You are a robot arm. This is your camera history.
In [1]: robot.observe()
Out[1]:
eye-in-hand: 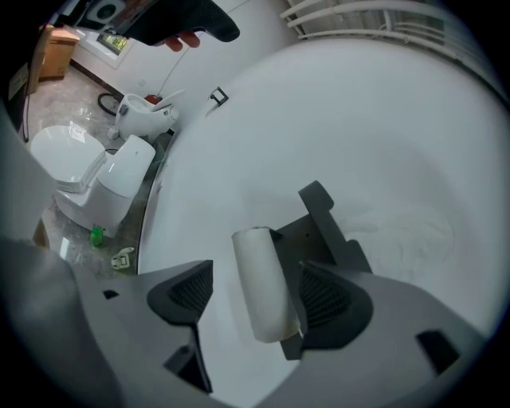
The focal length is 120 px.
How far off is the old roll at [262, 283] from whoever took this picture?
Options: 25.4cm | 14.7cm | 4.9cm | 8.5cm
8.5cm
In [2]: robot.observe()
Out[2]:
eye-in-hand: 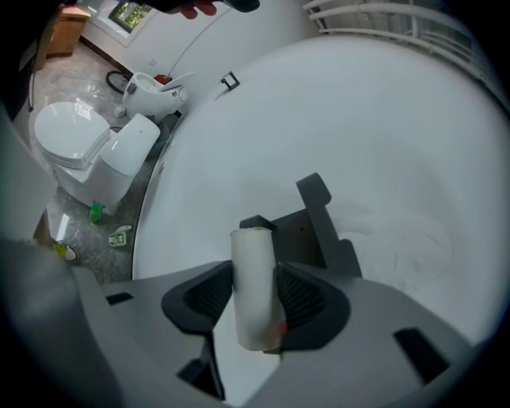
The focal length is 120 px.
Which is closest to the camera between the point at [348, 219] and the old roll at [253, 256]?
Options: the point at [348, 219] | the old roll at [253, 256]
the old roll at [253, 256]
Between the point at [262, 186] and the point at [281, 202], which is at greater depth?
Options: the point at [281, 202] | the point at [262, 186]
the point at [262, 186]
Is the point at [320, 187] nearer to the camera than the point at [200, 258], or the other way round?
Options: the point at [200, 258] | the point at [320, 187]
the point at [320, 187]
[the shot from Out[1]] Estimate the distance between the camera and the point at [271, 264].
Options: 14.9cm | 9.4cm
9.4cm
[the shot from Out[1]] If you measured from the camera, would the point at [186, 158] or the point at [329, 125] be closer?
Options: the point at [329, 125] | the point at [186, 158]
the point at [329, 125]
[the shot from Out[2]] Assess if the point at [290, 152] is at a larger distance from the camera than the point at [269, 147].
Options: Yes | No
No
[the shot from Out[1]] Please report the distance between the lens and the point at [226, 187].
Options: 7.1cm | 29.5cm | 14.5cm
29.5cm
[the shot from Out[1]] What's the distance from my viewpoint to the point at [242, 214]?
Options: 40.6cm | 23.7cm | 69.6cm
23.7cm
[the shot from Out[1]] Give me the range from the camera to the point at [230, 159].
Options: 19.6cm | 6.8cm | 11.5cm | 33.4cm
33.4cm
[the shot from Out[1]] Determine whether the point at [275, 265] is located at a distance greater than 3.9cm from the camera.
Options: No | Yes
Yes
